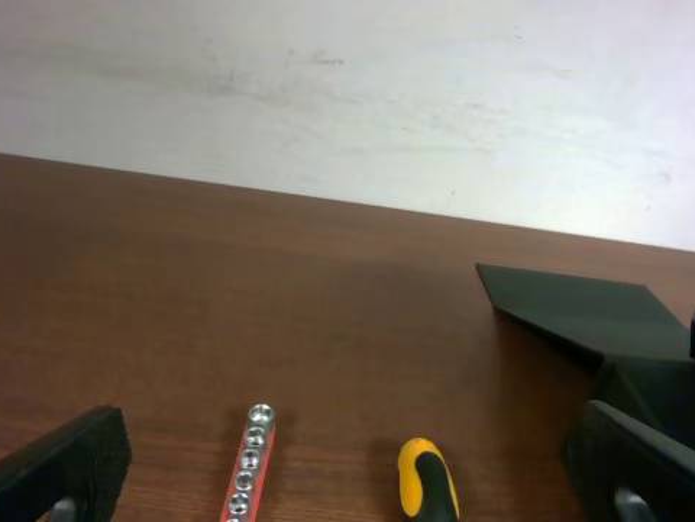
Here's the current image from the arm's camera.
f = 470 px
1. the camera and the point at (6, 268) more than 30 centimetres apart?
Yes.
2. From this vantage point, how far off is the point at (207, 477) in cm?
26.1
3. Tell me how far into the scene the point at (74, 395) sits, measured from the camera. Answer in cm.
29.7
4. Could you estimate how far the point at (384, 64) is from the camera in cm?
54.9
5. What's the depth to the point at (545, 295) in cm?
49.1
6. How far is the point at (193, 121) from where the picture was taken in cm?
58.2
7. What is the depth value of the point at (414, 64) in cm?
54.8
